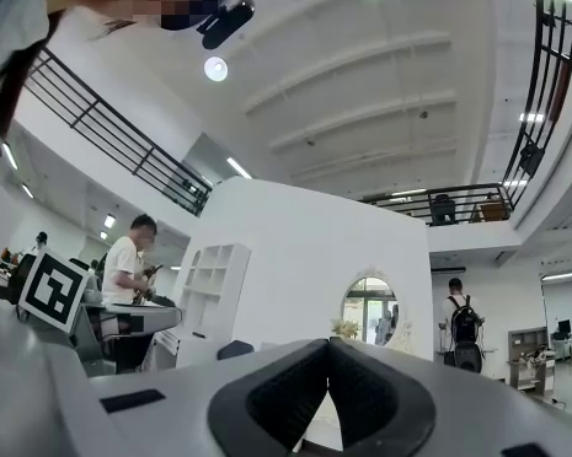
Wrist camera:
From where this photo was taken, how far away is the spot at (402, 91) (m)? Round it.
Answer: Around 3.09 m.
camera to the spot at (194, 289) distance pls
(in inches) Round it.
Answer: About 83 in from the camera.
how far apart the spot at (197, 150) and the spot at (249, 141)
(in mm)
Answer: ~1297 mm
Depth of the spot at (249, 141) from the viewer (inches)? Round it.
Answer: Close to 189 in.
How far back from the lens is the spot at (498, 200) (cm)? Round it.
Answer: Around 181 cm.
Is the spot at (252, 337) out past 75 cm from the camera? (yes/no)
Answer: yes
